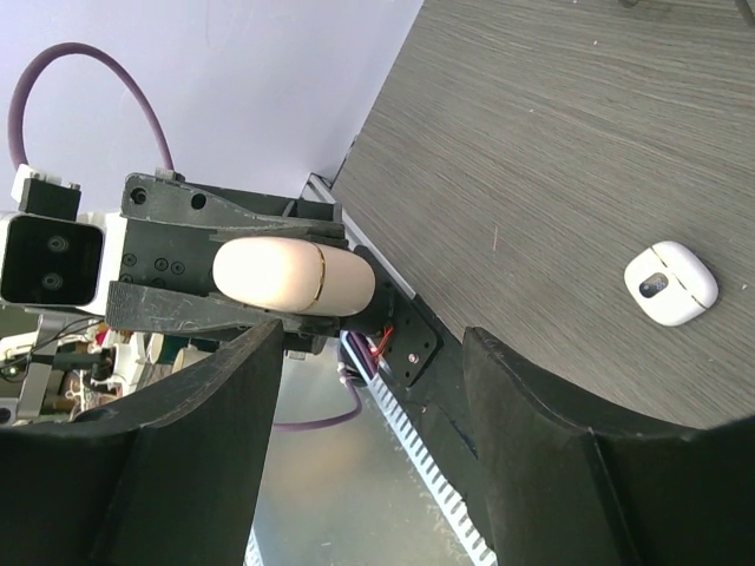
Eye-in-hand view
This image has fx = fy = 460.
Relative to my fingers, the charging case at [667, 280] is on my right.
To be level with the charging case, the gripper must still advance one hundred eight millimetres.
